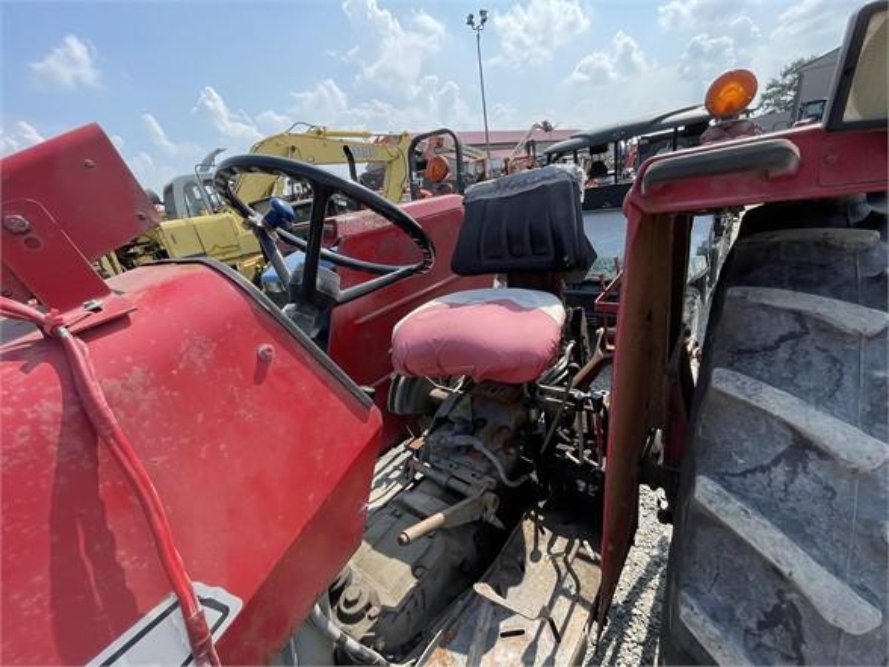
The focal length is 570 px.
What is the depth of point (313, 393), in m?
0.966
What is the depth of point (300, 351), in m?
0.974
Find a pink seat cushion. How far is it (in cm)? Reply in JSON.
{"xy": [481, 336], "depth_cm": 135.0}
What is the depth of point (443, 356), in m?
1.358
